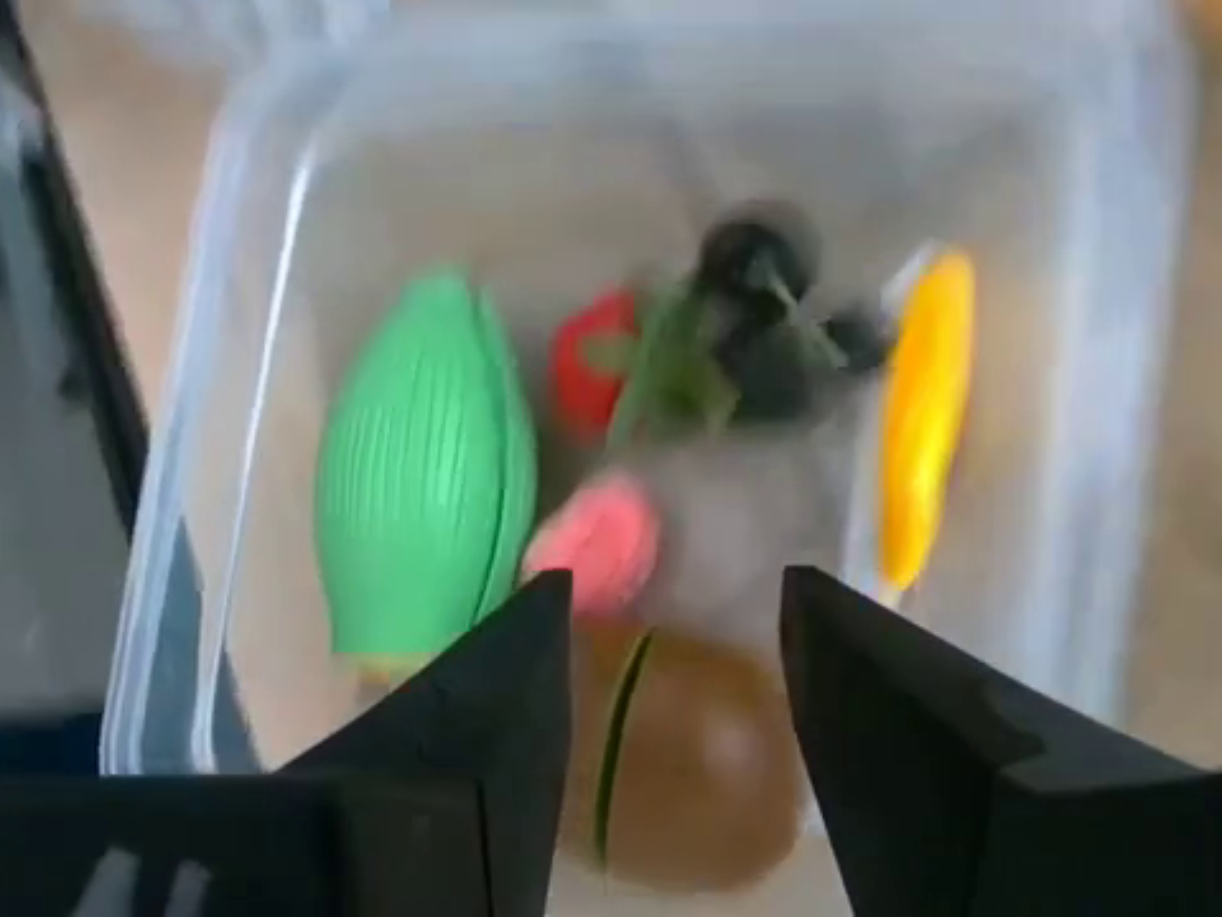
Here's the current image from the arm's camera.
The depth at the red strawberry is 19.5 centimetres.
In real life, the red strawberry is about 3.4 centimetres long.
